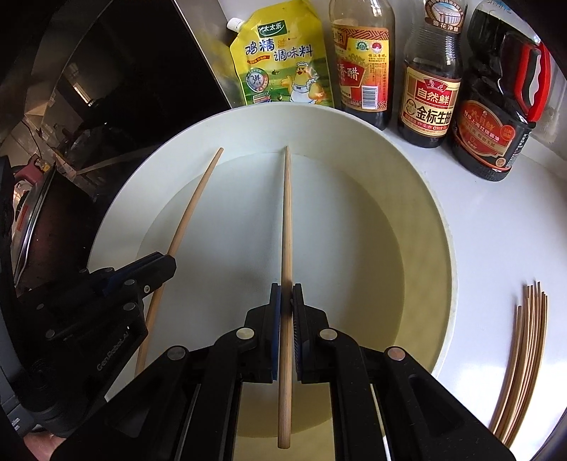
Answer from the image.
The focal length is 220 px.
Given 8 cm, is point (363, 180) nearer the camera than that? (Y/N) N.
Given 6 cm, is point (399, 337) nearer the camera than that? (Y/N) N.
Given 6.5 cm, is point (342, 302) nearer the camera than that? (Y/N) N.
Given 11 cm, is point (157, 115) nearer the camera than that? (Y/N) N.
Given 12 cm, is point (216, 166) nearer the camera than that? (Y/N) N.
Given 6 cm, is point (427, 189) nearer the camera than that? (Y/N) N.
